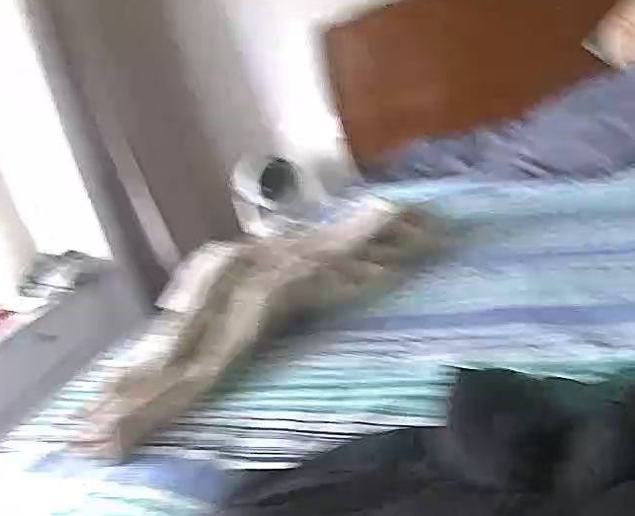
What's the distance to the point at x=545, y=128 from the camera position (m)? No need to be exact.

1.38 m or so.

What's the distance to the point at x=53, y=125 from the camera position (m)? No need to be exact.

2.02 m or so.

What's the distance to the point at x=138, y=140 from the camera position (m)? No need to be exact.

2.16 m or so.

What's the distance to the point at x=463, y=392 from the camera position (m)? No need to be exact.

0.44 m or so.

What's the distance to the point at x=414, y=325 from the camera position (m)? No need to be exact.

0.68 m or so.

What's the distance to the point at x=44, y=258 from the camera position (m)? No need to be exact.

2.13 m or so.

